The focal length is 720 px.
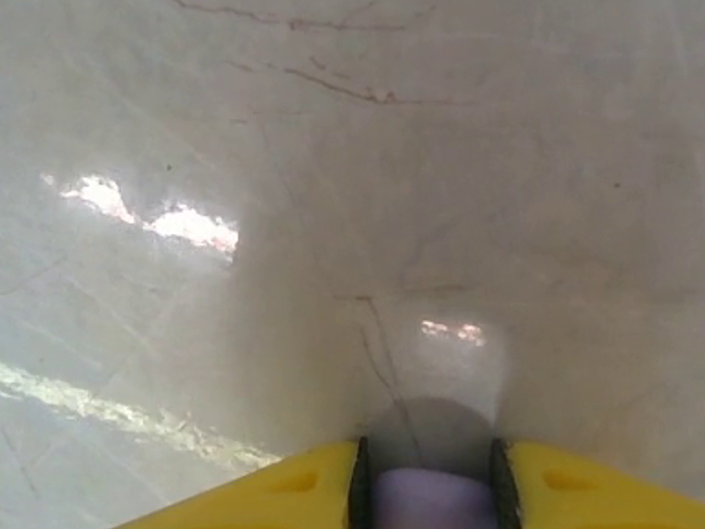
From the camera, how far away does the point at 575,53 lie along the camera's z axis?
65 millimetres

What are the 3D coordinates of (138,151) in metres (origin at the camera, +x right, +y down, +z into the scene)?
(-0.022, -0.012, 0.077)

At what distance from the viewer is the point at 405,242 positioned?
78 mm

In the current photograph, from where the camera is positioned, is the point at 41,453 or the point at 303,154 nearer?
the point at 303,154

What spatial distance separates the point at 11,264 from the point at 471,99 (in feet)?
0.18

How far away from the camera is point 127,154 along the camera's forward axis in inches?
3.03

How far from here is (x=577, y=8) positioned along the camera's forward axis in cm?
6.2

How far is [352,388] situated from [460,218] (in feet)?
0.09

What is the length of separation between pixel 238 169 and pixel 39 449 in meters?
0.05

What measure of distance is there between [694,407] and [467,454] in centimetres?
2.8

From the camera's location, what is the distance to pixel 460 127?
70mm

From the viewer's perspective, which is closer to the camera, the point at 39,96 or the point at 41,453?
the point at 39,96

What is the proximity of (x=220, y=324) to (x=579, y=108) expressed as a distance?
0.05 metres

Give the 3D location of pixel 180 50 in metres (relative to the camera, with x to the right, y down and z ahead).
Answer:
(-0.017, -0.021, 0.070)

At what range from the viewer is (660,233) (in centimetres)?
7.3

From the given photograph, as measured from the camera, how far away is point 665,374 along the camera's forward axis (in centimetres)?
8.2

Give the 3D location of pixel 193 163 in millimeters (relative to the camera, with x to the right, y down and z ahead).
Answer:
(-16, -11, 76)

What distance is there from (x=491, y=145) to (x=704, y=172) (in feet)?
0.07

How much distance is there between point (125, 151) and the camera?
7.7 cm

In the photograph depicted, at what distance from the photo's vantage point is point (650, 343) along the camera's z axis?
8.0 centimetres

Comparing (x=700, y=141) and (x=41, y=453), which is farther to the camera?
(x=41, y=453)
